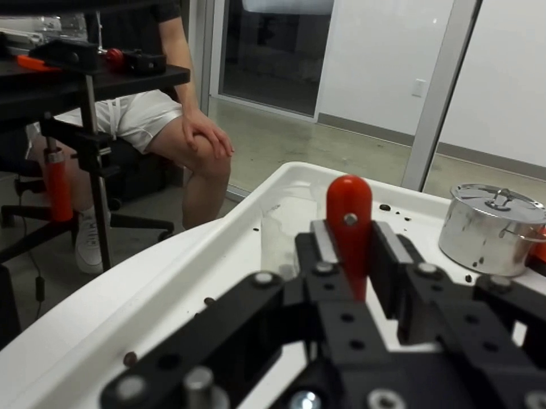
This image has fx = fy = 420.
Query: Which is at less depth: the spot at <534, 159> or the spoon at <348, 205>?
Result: spoon at <348, 205>
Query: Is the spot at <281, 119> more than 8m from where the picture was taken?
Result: no
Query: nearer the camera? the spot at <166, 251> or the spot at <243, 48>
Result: spot at <166, 251>
